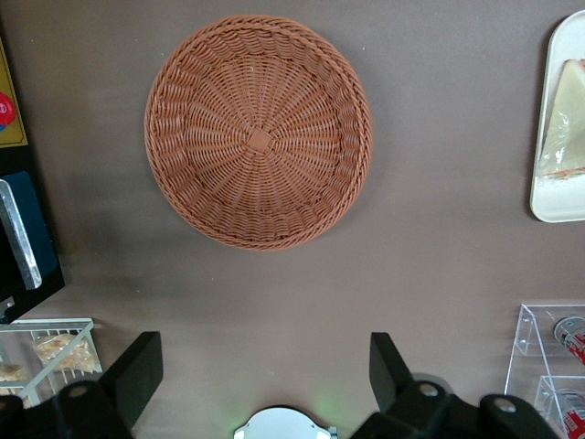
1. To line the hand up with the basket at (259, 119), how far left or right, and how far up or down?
34 millimetres to the left and 139 millimetres up.
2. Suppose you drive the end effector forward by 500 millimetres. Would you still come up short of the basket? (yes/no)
No.
